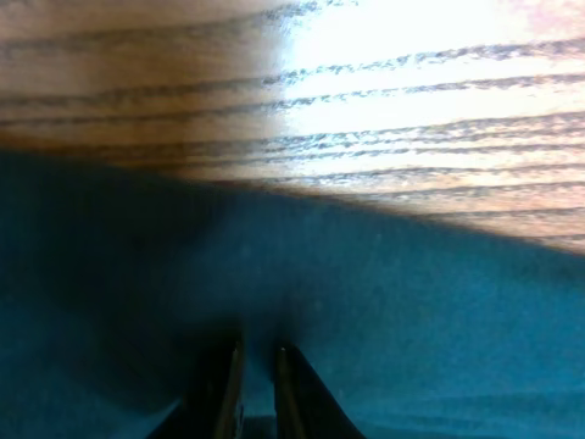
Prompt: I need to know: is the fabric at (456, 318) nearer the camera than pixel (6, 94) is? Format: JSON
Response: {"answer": false}

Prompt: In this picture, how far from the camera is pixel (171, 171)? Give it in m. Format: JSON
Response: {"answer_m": 0.095}

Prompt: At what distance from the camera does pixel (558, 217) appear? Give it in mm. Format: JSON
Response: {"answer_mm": 116}

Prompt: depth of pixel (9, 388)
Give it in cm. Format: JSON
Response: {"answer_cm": 10.9}

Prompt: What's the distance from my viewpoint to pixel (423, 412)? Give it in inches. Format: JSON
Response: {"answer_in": 5.1}

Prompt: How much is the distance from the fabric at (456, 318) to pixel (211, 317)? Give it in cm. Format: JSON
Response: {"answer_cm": 7.1}

